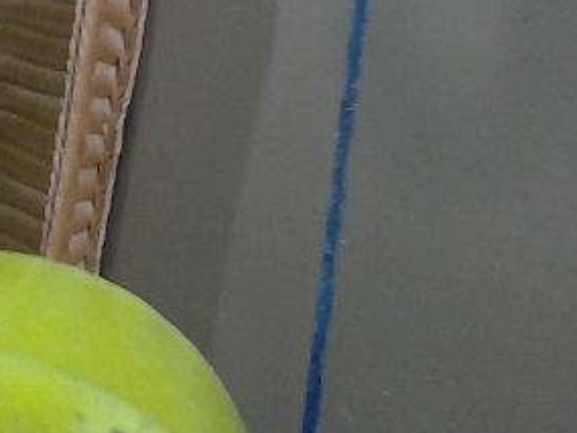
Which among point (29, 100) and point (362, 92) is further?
point (29, 100)

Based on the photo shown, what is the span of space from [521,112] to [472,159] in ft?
0.10

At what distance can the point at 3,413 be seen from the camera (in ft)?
0.34

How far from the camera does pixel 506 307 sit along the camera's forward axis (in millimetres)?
427

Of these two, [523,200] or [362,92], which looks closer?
[523,200]

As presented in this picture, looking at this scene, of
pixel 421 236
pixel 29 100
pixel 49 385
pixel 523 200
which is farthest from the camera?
pixel 29 100

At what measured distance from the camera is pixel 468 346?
1.441 feet

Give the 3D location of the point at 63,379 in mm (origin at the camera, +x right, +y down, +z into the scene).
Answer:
(-25, 18, 104)

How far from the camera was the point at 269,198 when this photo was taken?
51.6 cm

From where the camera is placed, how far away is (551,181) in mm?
413

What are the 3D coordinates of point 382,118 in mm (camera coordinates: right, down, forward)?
(46, -48, 467)

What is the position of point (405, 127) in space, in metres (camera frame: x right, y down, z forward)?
(0.055, -0.043, 0.459)

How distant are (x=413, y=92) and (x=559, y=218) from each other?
3.55 inches

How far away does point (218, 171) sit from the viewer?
0.54 metres

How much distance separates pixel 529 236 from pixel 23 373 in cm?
34.2

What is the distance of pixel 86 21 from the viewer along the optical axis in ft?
1.70

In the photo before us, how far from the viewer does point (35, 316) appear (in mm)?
115

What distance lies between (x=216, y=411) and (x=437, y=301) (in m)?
0.33

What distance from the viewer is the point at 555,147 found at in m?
0.41

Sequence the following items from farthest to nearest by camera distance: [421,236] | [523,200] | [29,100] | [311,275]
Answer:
1. [29,100]
2. [311,275]
3. [421,236]
4. [523,200]

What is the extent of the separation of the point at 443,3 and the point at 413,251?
117 millimetres

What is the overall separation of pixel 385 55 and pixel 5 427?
0.38 metres
